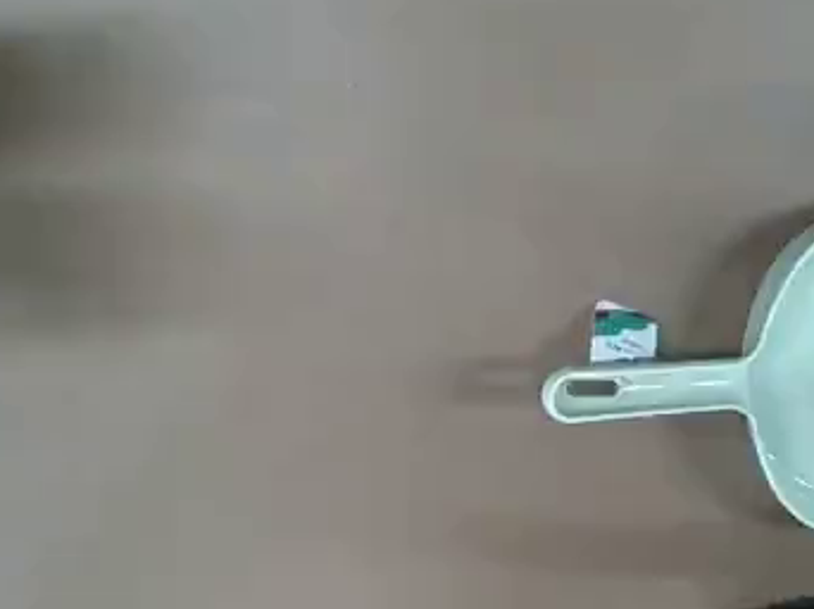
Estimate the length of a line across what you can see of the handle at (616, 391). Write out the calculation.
True span: about 11.8 cm
Opposite edges: (543, 397), (742, 382)
Apparent span = sqrt((742 - 543)^2 + (397 - 382)^2) = 200 px
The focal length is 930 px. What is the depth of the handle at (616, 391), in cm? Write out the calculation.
Distance from the camera = focal length * true span / apparent span = 930 * 11.8 / 200 = 54.9 cm
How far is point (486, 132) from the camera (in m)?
0.575
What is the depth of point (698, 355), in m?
0.606
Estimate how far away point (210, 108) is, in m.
0.578
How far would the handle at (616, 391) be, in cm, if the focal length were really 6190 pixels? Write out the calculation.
Distance from the camera = focal length * true span / apparent span = 6190 * 11.8 / 200 = 365.2 cm
